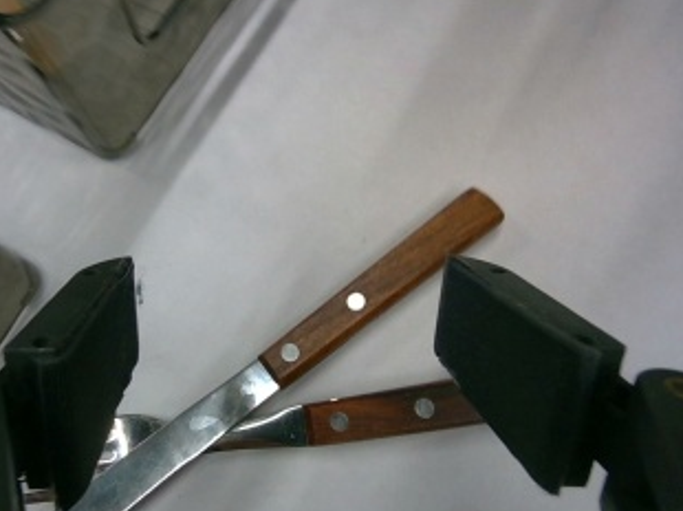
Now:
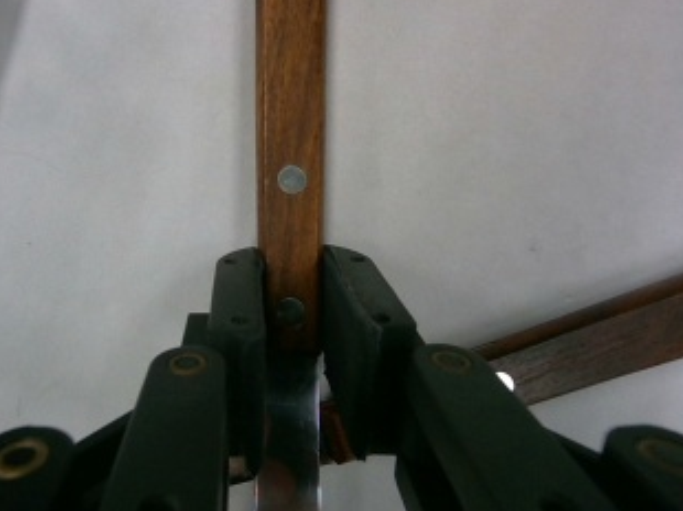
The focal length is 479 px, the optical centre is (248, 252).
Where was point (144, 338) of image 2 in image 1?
[225, 340]
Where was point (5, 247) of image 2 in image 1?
[154, 262]
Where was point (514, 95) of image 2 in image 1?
[494, 245]
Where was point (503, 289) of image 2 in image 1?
hidden
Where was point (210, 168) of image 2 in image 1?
[293, 245]
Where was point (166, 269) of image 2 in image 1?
[250, 300]
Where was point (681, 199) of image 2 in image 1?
hidden
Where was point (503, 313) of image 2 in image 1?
hidden
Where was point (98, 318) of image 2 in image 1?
[199, 320]
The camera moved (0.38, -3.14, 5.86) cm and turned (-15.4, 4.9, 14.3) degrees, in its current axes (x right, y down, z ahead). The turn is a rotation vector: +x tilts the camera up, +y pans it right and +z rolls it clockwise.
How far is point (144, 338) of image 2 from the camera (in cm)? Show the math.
Match in image 1: (225, 340)
Lens distortion: small
Corrected for the turn = (225, 340) rotated by (15.4, -4.9, -14.3) degrees = (191, 220)
Disparity in y = 220 − 338 = -118 px
Pixels from centre = 220 − 252 = -32 px
Depth = (focal length × move down − pixels from centre × move ahead) / disparity = (479 × (-3.14) − (-32) × 5.86) / (-118) = (-1504.06 − (-187.52)) / (-118) = -1316.54 / (-118) = 11.2 cm
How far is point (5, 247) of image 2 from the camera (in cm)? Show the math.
Match in image 1: (154, 262)
Lens distortion: small
Corrected for the turn = (154, 262) rotated by (15.4, -4.9, -14.3) degrees = (97, 161)
Disparity in x = 97 − 5 = 92 px
Pixels from centre = 97 − 248 = -151 px
Depth = (focal length × move right − pixels from centre × move ahead) / disparity = (479 × 0.38 − (-151) × 5.86) / 92 = (182.02 − (-884.86)) / 92 = 1066.88 / 92 = 11.6 cm
